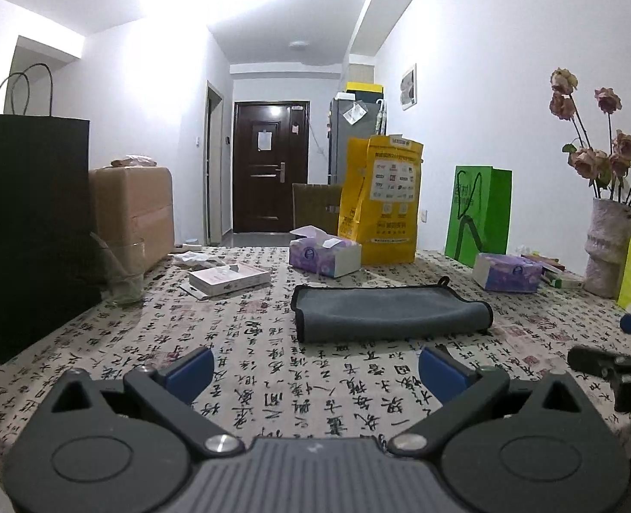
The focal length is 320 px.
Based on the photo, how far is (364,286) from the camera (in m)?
0.61

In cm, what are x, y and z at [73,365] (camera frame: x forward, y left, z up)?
(29.1, 29.4, -12.8)

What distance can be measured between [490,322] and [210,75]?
4.01 meters

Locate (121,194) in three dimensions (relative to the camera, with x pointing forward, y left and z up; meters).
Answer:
(0.501, 0.353, 0.117)

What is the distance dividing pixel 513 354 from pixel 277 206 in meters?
4.65

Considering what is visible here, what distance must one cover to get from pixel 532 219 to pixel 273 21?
3342 millimetres

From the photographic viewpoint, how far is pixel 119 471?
41 mm

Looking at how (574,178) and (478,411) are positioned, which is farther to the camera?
(574,178)

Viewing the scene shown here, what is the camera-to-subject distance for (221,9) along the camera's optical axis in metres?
2.48

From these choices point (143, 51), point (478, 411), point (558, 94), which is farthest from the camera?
point (143, 51)

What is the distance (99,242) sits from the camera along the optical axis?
18.07 inches

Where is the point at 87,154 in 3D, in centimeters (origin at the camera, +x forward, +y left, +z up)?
(41.6, 37.7, 17.4)

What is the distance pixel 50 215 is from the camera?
349 mm

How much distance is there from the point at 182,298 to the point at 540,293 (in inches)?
29.01

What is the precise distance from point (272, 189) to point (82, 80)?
3.18 m

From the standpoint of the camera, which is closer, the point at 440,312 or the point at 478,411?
the point at 478,411

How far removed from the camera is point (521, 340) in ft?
1.29

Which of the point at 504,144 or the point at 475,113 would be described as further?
the point at 475,113

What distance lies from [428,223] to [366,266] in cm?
152.2

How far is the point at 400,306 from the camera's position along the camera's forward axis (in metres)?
0.49

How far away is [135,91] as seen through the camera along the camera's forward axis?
246.7 centimetres

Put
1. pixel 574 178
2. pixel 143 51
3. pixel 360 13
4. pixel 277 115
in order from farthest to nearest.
pixel 277 115, pixel 360 13, pixel 143 51, pixel 574 178

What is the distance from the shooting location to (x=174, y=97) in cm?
253.1
